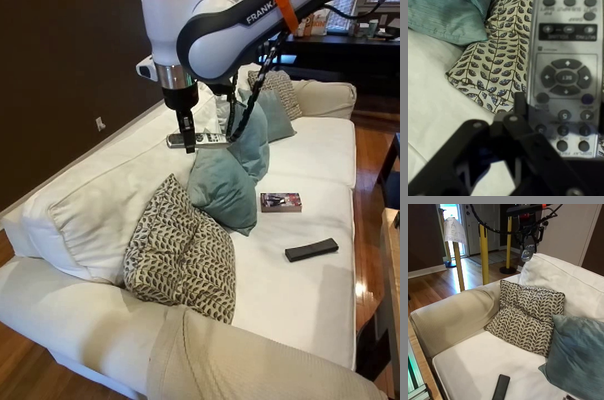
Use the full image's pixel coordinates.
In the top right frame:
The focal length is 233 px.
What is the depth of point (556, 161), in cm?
8.5
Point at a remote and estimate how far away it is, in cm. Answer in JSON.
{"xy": [567, 47], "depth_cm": 14.3}
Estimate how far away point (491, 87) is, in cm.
42.7
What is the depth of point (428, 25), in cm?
48.4
